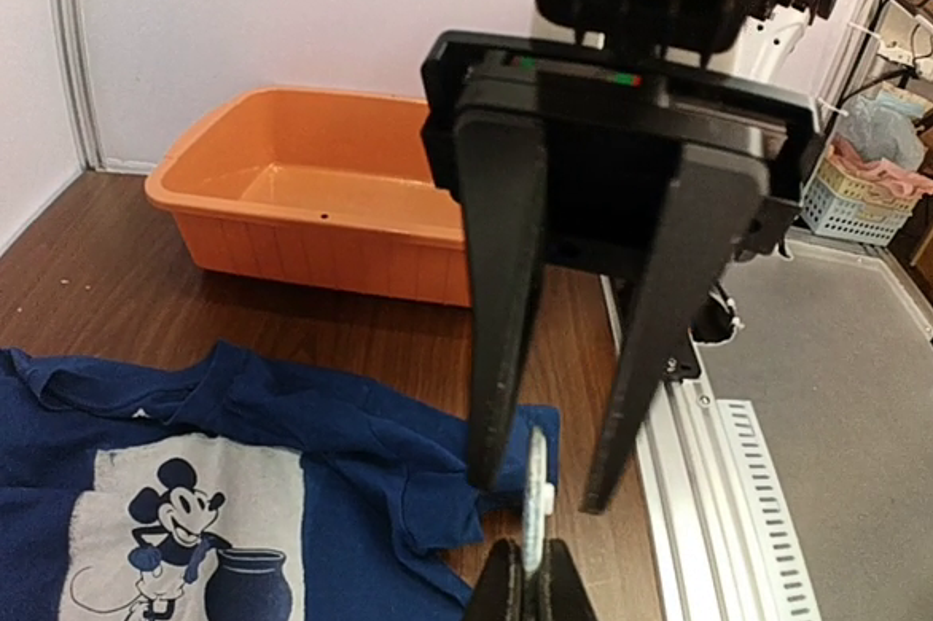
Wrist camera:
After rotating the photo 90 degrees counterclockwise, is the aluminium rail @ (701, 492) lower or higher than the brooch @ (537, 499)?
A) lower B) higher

B

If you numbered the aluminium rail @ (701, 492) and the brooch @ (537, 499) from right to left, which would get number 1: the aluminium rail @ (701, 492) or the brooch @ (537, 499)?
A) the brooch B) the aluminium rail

B

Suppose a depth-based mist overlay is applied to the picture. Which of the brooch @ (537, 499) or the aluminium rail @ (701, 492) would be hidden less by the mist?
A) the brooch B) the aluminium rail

A

